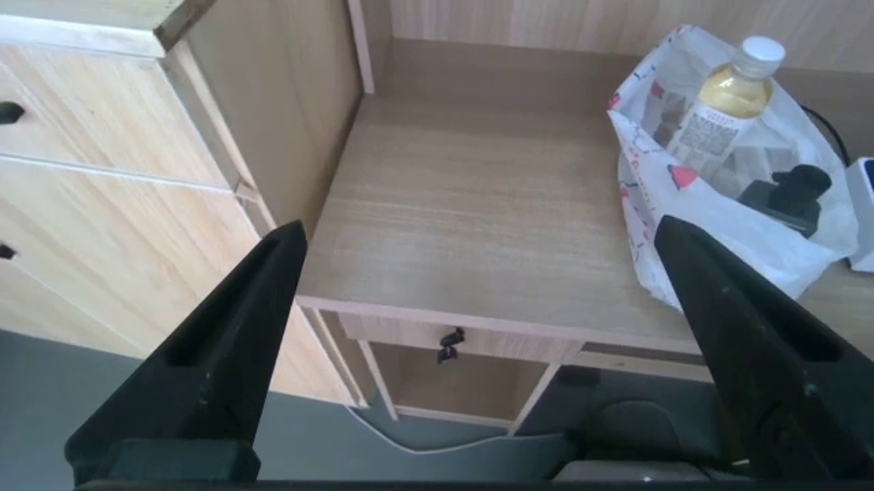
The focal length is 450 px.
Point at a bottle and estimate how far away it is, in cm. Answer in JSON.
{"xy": [729, 104], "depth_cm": 41.4}
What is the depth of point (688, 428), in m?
1.01
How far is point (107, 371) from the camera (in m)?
1.13
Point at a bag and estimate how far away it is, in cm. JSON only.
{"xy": [663, 188], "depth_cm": 41.6}
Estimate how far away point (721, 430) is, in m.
1.01
